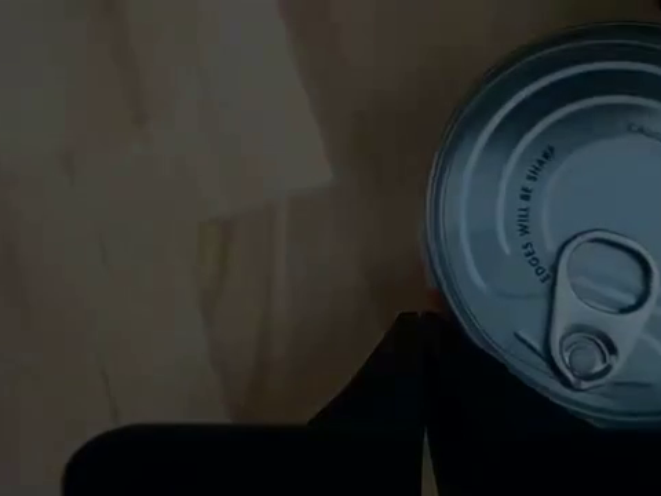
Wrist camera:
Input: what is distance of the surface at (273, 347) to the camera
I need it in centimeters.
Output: About 12.5 cm.
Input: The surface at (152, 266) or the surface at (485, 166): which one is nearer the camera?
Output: The surface at (485, 166).
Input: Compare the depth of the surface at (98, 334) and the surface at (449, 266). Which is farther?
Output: The surface at (98, 334).
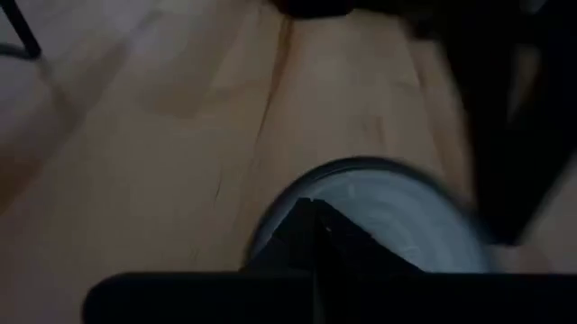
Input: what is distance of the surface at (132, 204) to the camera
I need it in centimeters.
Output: About 15.3 cm.
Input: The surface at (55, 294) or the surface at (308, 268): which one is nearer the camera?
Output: The surface at (308, 268).
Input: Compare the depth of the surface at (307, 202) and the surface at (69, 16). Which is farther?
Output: The surface at (69, 16).
